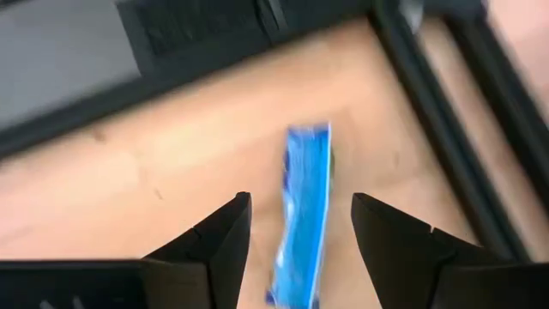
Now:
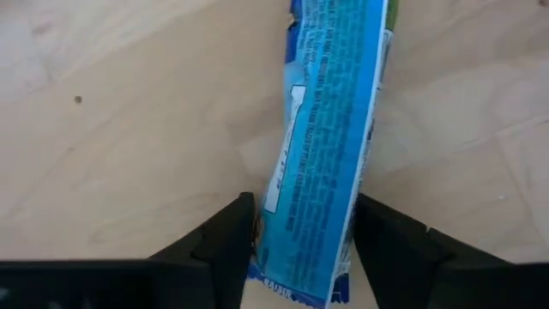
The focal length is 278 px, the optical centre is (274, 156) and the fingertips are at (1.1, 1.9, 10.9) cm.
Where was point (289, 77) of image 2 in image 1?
[286, 197]
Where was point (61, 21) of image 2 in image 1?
[150, 150]
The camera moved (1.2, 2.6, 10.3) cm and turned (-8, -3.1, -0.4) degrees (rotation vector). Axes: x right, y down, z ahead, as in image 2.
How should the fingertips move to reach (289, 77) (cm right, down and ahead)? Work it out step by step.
In image 1: (286, 197)
Lens distortion: small
Without the rotation = (286, 197) rotated by (8, 3.1, 0.4) degrees = (301, 158)
Parallax in y = 158 - 77 = 81 px
Pixels from centre = 158 - 156 = 2 px
Depth = (focal length * move down - pixels from centre * move ahead) / parallax = (278 * 2.6 - 2 * 10.3) / 81 = (722.8 - 20.6) / 81 = 702.2 / 81 = 8.7 cm
Right of the camera = (x - centre x) * depth / focal length = (289 - 274) * 8.7 / 278 = 0.5 cm
Down from the camera = (y - centre y) * depth / focal length = (77 - 156) * 8.7 / 278 = -2.5 cm
From the fingertips = (right, down, depth) - fingertips = (0.5, -2.5, 8.7) - (1.1, 1.9, 10.9) = (-0.6, -4.4, -2.2) cm
Between the fingers? no
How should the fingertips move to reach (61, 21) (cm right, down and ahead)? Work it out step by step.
In image 1: (150, 150)
Lens distortion: small
Without the rotation = (150, 150) rotated by (8, 3.1, 0.4) degrees = (166, 111)
Parallax in x = 166 - 61 = 105 px
Pixels from centre = 166 - 274 = -108 px
Depth = (focal length * move right - pixels from centre * move ahead) / parallax = (278 * 1.2 - (-108) * 10.3) / 105 = (333.6 - (-1112.4)) / 105 = 1446 / 105 = 13.8 cm
Right of the camera: about -10.7 cm
Down from the camera: about -6.8 cm
From the fingertips = (right, down, depth) - fingertips = (-10.7, -6.8, 13.8) - (1.1, 1.9, 10.9) = (-11.8, -8.7, 2.9) cm
Between the fingers? no
